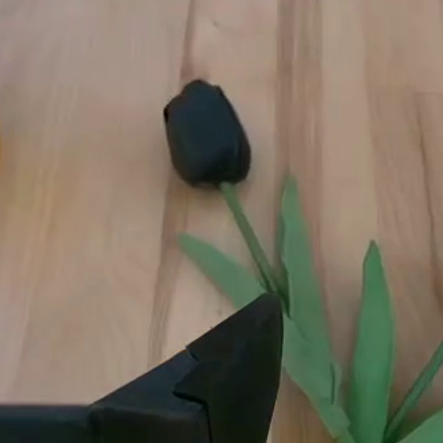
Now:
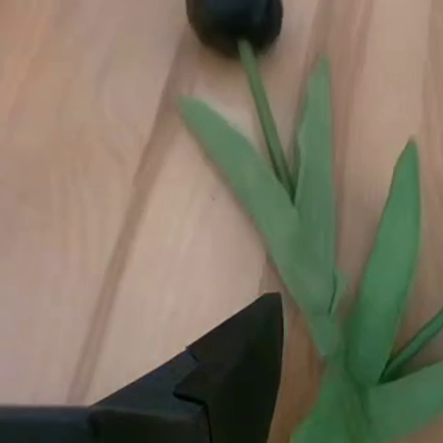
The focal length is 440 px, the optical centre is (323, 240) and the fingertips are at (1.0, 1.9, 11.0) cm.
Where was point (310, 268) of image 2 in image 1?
[312, 367]
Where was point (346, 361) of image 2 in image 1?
[353, 434]
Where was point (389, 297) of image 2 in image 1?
[377, 374]
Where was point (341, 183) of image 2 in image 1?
[323, 288]
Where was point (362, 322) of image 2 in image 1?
[360, 397]
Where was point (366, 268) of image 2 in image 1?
[355, 353]
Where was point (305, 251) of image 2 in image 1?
[307, 355]
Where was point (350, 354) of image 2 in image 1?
[355, 428]
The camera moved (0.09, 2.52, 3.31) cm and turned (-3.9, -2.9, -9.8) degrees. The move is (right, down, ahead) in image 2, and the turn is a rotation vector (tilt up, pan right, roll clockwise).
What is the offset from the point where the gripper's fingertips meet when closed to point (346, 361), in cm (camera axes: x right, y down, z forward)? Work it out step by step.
Match in image 1: (353, 434)
Lens distortion: small
Without the rotation = (353, 434) rotated by (3.9, 2.9, 9.8) degrees = (344, 404)
Disparity in y = 404 - 361 = 43 px
Pixels from centre = 404 - 240 = 164 px
Depth = (focal length * move down - pixels from centre * move ahead) / disparity = (440 * 2.52 - 164 * 3.31) / 43 = (1108.8 - 542.84) / 43 = 565.96 / 43 = 13.2 cm
Right of the camera = (x - centre x) * depth / focal length = (346 - 323) * 13.2 / 440 = 0.7 cm
Down from the camera = (y - centre y) * depth / focal length = (361 - 240) * 13.2 / 440 = 3.6 cm
From the fingertips = (right, down, depth) - fingertips = (0.7, 3.6, 13.2) - (1.0, 1.9, 11.0) = (-0.3, 1.7, 2.2) cm
Between the fingers? no
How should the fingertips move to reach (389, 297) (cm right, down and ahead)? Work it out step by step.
Match in image 1: (377, 374)
Lens distortion: small
Without the rotation = (377, 374) rotated by (3.9, 2.9, 9.8) degrees = (378, 352)
Disparity in y = 352 - 297 = 55 px
Pixels from centre = 352 - 240 = 112 px
Depth = (focal length * move down - pixels from centre * move ahead) / disparity = (440 * 2.52 - 112 * 3.31) / 55 = (1108.8 - 370.72) / 55 = 738.08 / 55 = 13.4 cm
Right of the camera = (x - centre x) * depth / focal length = (389 - 323) * 13.4 / 440 = 2.0 cm
Down from the camera = (y - centre y) * depth / focal length = (297 - 240) * 13.4 / 440 = 1.7 cm
From the fingertips = (right, down, depth) - fingertips = (2.0, 1.7, 13.4) - (1.0, 1.9, 11.0) = (1.0, -0.2, 2.4) cm
Between the fingers? no
